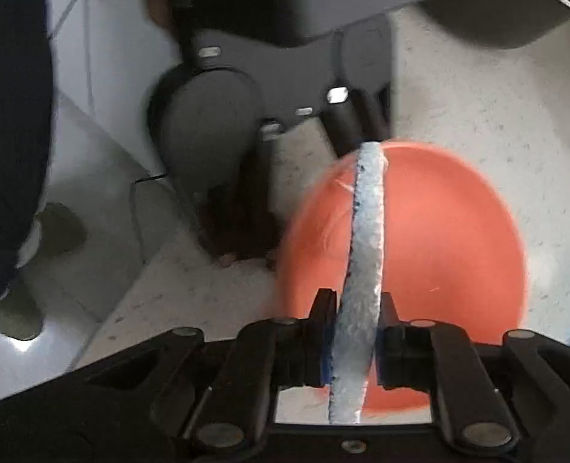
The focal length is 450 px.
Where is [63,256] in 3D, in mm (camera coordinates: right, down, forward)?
(-515, 62, 949)

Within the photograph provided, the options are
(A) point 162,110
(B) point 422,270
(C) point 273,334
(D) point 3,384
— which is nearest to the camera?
(C) point 273,334

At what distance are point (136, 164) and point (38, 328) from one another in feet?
1.477

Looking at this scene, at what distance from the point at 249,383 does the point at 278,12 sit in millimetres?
82

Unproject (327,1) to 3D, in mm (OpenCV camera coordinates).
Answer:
(9, -56, 100)

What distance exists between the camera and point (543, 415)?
6.0cm

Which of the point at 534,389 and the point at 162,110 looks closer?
the point at 534,389

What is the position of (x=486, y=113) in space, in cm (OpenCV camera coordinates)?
(16.8, -10.0, 34.3)

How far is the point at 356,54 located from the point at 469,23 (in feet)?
0.746

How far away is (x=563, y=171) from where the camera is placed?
1.200 feet

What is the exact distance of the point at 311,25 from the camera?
102 millimetres

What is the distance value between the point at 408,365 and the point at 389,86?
14.7 cm

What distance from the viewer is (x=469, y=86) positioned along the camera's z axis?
34.4 centimetres

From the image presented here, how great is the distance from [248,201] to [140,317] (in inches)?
3.51

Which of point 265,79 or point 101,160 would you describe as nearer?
point 265,79

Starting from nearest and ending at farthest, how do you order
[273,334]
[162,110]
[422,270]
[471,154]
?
[273,334] → [162,110] → [422,270] → [471,154]

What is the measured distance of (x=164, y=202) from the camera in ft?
3.354

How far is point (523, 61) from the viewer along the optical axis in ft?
1.263

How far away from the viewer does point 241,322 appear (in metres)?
0.242

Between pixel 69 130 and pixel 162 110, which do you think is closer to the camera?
pixel 162 110

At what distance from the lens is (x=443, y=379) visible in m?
0.071

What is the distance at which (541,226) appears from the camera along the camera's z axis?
1.109 feet

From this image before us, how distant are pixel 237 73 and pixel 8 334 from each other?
976 millimetres
